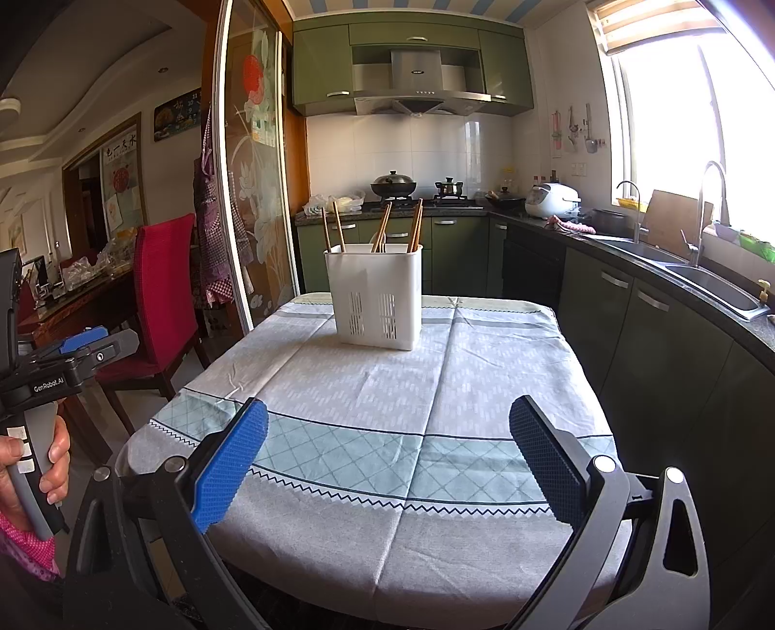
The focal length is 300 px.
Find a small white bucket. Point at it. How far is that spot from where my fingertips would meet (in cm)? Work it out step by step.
Where the fingertips would meet: at (387, 402), depth ≈ 12.9 cm
Small white bucket: at (375, 290), depth ≈ 44.3 cm
Ahead = object depth - fingertip depth = 44.3 - 12.9 = 31.4 cm
Right of the fingertips ≈ -1.5 cm
Down from the fingertips ≈ -8.1 cm
Straight-line distance = √(ahead² + right² + down²) = √(31.4² + (-1.5)² + (-8.1)²) = 32.5 cm
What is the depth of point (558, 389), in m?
0.353
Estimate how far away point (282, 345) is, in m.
0.516
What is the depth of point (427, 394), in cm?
37.8
